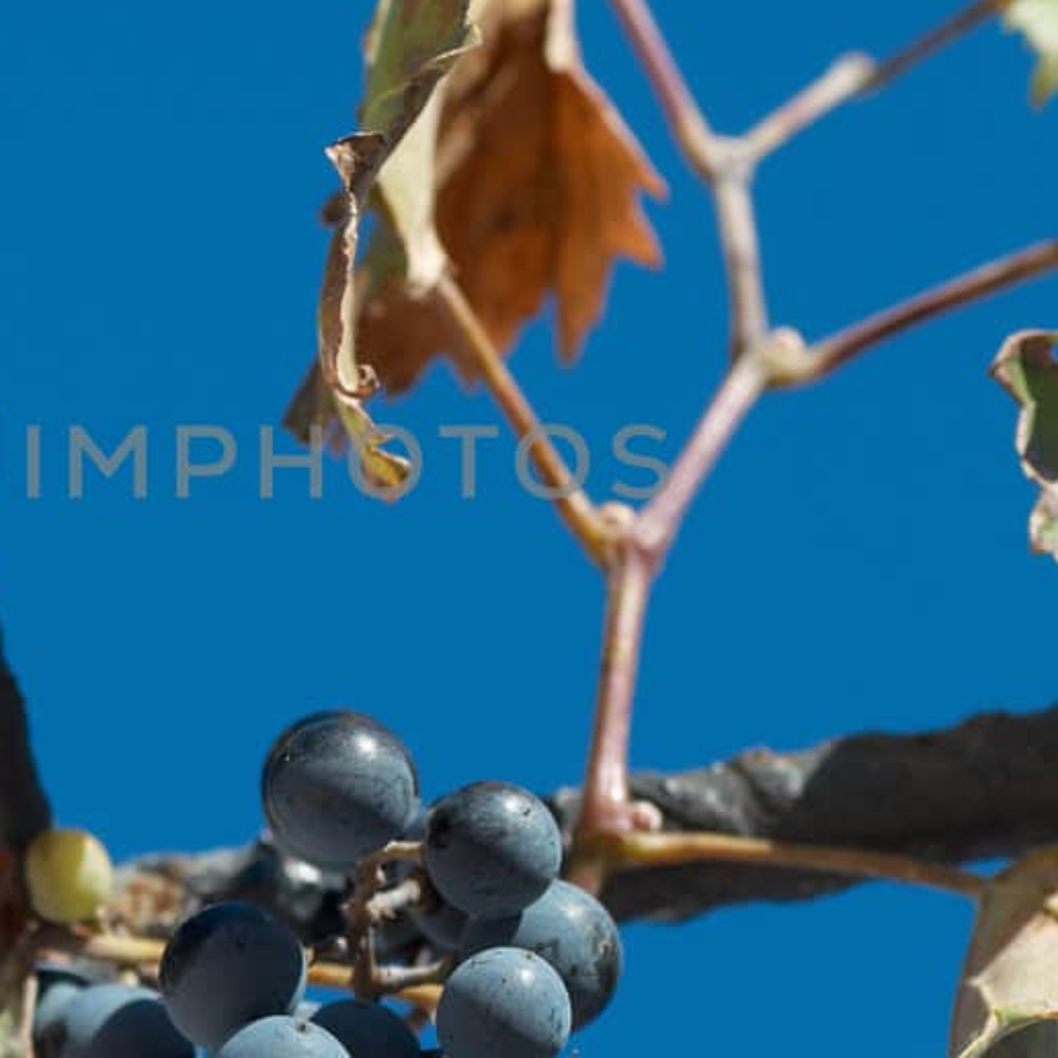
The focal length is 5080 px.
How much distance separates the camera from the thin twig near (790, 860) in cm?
54.0 centimetres
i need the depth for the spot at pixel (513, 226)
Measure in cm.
64.3 centimetres
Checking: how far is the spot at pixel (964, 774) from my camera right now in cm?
55.6 centimetres
